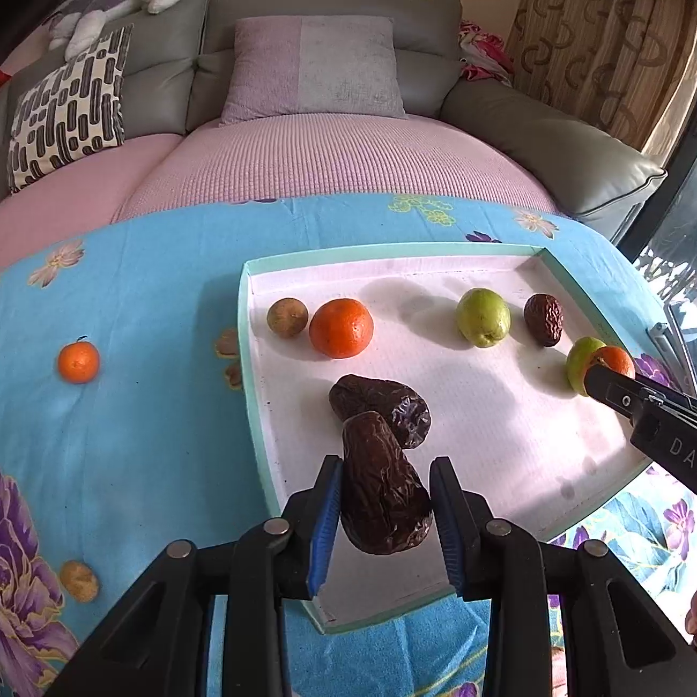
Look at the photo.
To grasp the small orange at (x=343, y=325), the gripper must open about 0.038 metres.
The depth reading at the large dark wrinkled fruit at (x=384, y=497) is 0.103 metres.
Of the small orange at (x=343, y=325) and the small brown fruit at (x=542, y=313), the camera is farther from the small brown fruit.
